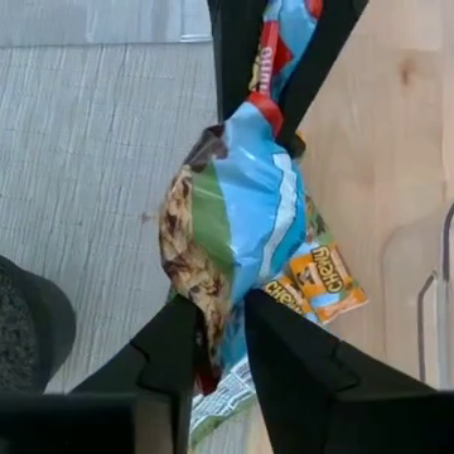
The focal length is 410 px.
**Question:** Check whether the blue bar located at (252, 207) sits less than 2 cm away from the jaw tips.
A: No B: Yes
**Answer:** A: No

